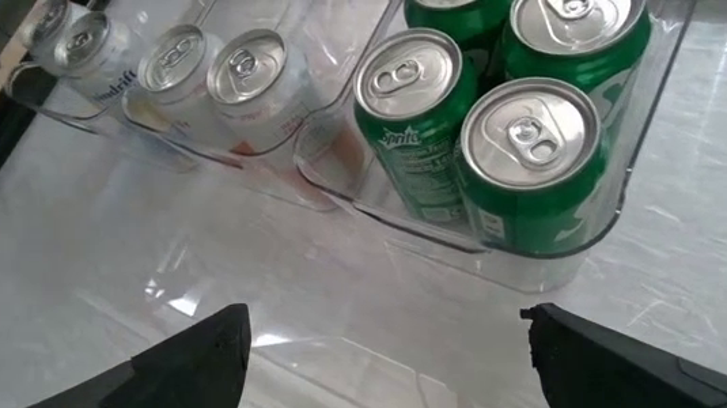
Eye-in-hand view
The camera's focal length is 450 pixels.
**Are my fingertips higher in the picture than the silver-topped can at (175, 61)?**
No.

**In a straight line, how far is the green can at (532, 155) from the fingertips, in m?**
About 0.112m.

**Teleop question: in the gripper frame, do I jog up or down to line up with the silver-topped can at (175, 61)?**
Up.

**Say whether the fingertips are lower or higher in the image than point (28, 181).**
Lower.

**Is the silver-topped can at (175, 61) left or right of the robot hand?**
Left.

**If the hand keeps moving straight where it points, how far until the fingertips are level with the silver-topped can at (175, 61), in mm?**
About 219mm.

